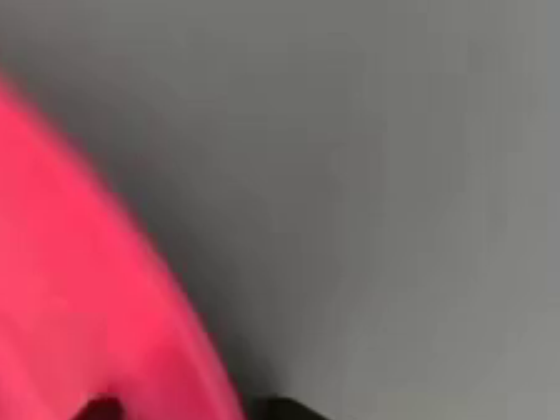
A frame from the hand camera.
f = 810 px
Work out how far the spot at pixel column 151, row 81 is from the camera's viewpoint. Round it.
0.11 m.
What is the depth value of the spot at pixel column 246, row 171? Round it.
0.12 m.
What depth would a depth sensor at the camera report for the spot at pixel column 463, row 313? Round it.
0.13 m.
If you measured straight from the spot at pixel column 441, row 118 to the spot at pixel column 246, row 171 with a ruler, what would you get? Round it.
0.03 m.
